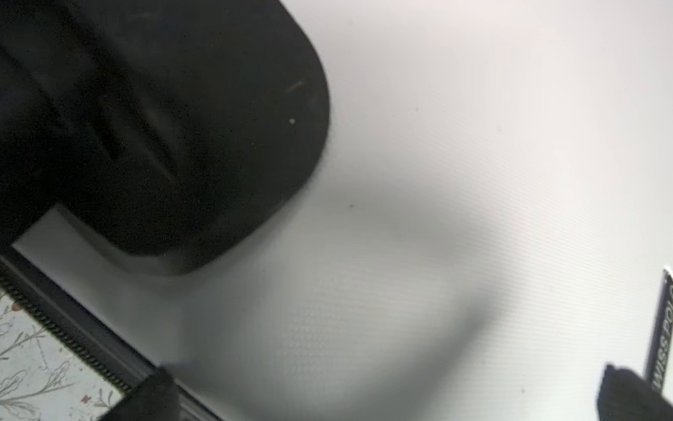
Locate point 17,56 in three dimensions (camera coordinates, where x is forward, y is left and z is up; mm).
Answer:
(72, 49, 23)

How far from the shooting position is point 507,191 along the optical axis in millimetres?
124

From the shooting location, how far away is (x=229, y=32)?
0.079 meters

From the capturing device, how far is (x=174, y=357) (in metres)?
0.095

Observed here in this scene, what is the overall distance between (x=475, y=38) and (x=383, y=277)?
7.1 cm

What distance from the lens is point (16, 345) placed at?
25.5 centimetres

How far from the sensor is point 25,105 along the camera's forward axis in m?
0.074

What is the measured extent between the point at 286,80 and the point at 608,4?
0.546 feet

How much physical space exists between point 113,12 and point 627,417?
0.113m

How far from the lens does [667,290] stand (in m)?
0.179

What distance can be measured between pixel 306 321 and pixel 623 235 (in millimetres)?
133

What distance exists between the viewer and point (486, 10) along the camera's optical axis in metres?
0.123

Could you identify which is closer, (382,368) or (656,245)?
(382,368)

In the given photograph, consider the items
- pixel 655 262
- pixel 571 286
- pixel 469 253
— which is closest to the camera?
pixel 469 253

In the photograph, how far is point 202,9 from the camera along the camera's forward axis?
3.03 inches

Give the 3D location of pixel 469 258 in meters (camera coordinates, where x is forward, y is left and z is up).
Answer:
(0.115, -0.036, -0.011)

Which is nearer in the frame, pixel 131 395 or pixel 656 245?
pixel 131 395

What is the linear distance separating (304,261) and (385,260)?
0.064ft

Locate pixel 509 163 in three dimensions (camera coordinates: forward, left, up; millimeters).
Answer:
(125, -53, 13)

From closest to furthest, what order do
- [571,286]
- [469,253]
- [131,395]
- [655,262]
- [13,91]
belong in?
[13,91] → [131,395] → [469,253] → [571,286] → [655,262]

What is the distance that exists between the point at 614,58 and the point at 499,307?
0.123 meters

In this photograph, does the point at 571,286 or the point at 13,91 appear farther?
the point at 571,286

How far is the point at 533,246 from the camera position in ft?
0.423
